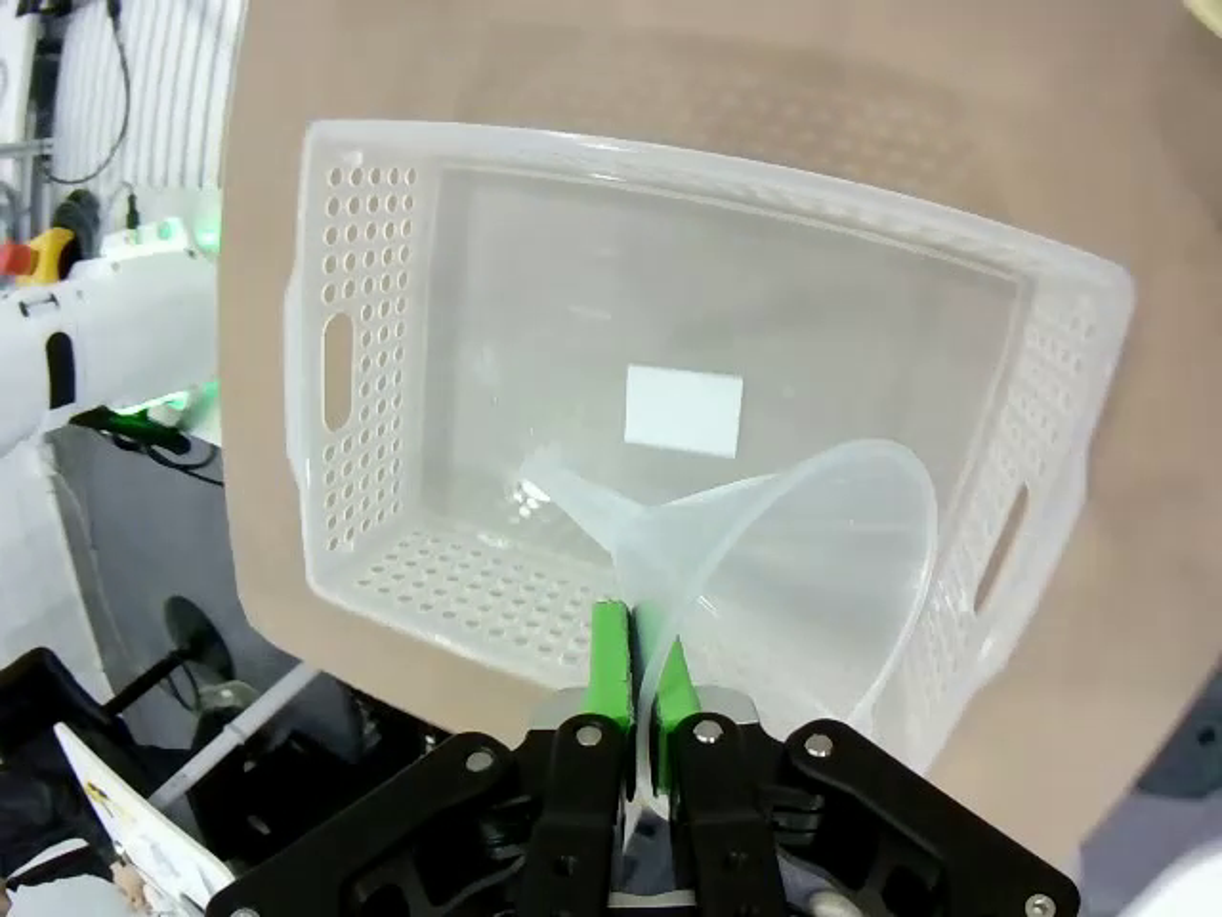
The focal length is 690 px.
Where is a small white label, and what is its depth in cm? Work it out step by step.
Position in the image: (686, 411)
Edge pixels: (625, 405), (739, 417)
Apparent size = sqrt((739 - 625)^2 + (417 - 405)^2) = 115 px
True size: about 5.0 cm
Depth = focal length * true size / apparent size = 690 * 5.0 / 115 = 30.0 cm
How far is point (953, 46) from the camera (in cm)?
20.7
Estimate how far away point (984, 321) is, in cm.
24.3
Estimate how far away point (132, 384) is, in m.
0.472
